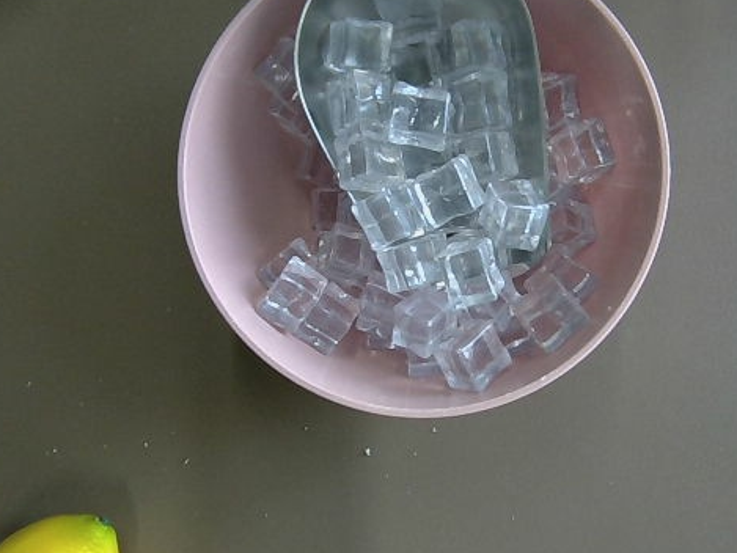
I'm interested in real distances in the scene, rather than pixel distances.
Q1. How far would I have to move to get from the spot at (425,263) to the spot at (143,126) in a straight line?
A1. ~198 mm

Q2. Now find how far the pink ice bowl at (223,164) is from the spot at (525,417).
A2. ~200 mm

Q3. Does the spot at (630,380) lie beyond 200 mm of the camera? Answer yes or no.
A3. Yes

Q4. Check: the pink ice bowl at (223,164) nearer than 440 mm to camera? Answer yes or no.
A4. Yes

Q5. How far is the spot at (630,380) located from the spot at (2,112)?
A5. ~377 mm

